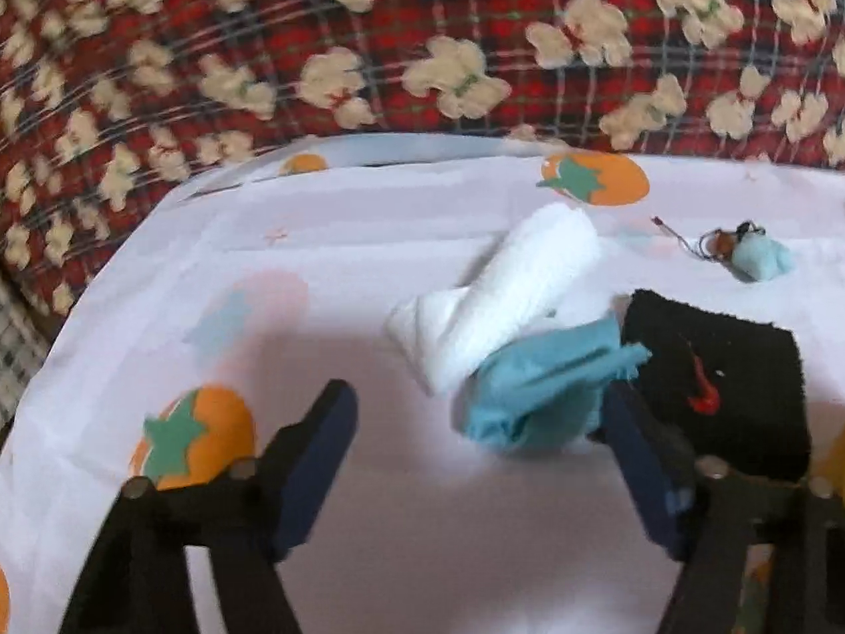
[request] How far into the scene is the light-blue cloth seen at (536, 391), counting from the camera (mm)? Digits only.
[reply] 143
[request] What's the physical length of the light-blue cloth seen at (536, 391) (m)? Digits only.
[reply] 0.065
